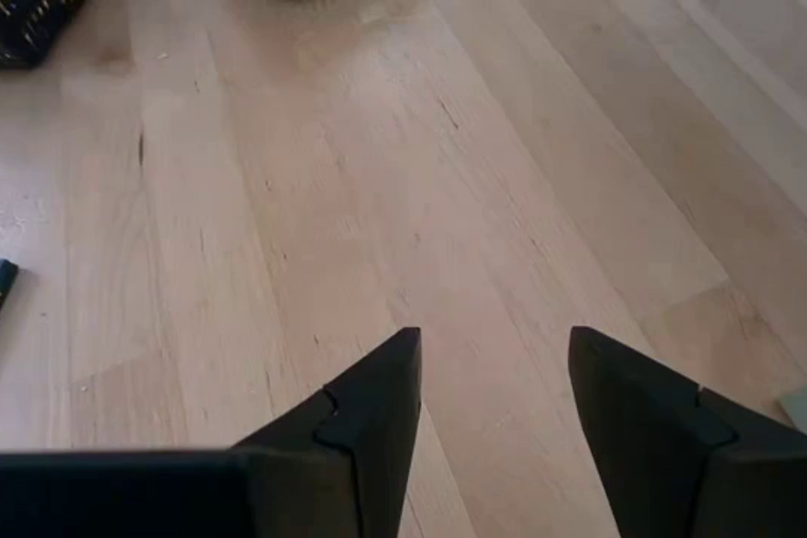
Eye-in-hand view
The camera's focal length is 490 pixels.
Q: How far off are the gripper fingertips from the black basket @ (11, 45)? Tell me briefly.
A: Around 36.4 centimeters, I'd say.
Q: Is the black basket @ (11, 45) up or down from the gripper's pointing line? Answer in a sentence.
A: The gripper should go up.
